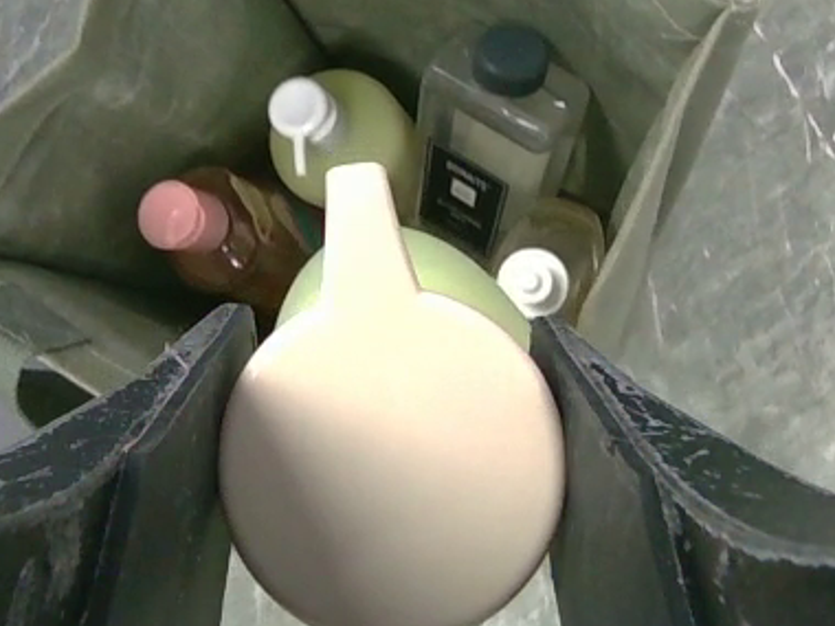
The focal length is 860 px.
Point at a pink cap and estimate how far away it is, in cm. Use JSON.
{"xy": [181, 218], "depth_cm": 38.5}
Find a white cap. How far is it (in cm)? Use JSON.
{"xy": [532, 277], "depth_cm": 35.9}
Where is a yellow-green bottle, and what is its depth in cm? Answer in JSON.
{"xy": [332, 117], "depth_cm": 42.8}
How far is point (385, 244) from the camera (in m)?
0.126
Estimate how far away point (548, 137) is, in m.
0.397
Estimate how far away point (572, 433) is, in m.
0.103
